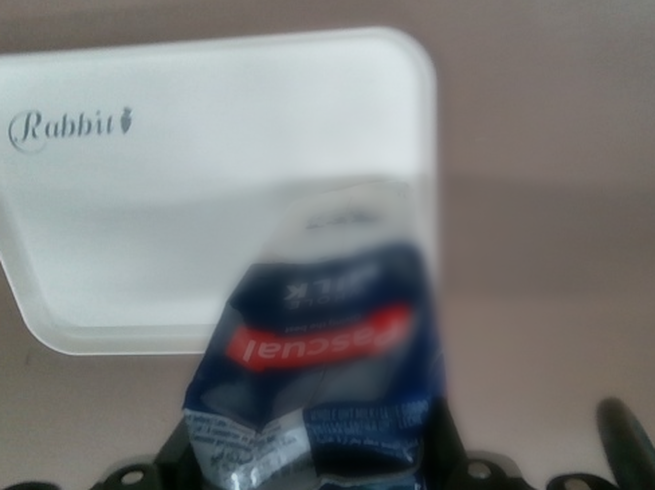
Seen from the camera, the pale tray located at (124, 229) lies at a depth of 0.363 metres.
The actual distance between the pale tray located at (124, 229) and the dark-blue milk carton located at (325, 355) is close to 0.259 metres.
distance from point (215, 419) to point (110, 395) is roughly 0.348 metres
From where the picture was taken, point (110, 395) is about 0.438 metres away.
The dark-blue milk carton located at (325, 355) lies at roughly 0.147 metres from the camera.
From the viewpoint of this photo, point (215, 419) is 0.133 metres away.
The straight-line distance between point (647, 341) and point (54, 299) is 0.438 metres.
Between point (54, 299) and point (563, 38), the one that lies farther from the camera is point (54, 299).
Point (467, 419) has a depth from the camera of 0.414 metres.
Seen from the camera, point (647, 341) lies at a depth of 0.366 metres.
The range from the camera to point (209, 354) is 0.157 metres.
